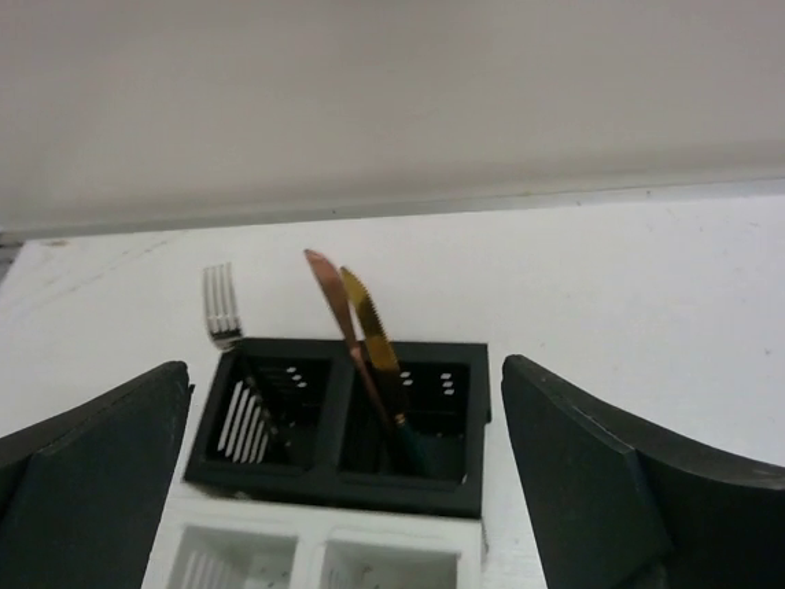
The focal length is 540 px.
Prompt: my fingertips and the knife at x=380, y=350, less than 17 inches apart?
A. No
B. Yes
Response: B

Prompt: side-to-side offset of the silver fork at x=218, y=293 from fingertips
A. right 3.6 inches
B. left 3.6 inches
Response: B

Prompt: how far forward along the gripper's pointing direction is the silver fork at x=218, y=293 relative to the finger tips
A. 12.7 inches
B. 6.3 inches
Response: B

